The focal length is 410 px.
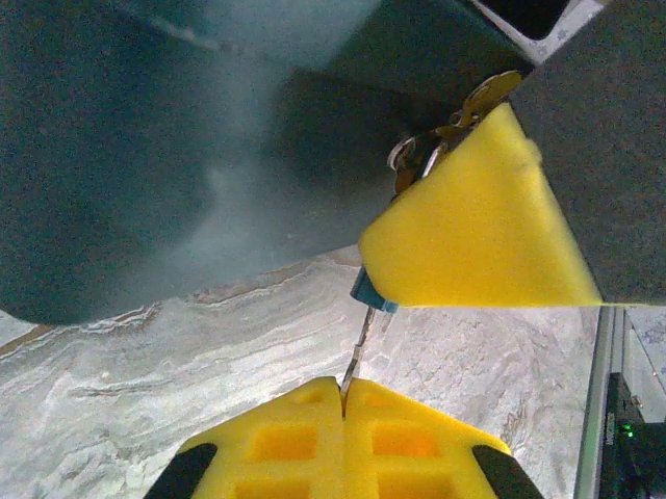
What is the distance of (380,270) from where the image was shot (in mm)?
81

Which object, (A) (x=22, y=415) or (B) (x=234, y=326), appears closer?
(A) (x=22, y=415)

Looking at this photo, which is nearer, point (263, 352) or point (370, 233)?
point (370, 233)

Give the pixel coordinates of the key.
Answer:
[356, 359]

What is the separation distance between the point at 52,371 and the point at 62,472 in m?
0.02

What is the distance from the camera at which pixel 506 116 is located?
66mm

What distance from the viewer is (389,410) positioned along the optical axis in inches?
2.95

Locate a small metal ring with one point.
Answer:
(414, 156)

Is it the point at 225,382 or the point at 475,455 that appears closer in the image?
the point at 475,455

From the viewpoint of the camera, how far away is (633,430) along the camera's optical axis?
376 mm

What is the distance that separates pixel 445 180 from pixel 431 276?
0.057 ft

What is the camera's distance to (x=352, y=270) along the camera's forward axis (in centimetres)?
19.7

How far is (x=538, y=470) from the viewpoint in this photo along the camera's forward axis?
10.38 inches

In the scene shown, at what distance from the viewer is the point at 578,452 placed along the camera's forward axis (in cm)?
31.7

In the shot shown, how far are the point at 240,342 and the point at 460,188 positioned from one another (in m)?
0.10

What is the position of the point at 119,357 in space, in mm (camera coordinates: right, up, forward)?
(-61, -30, 114)

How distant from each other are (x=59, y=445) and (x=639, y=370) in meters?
0.68

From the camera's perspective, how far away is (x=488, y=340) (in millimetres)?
273

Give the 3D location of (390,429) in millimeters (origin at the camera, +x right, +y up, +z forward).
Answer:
(9, -31, 71)
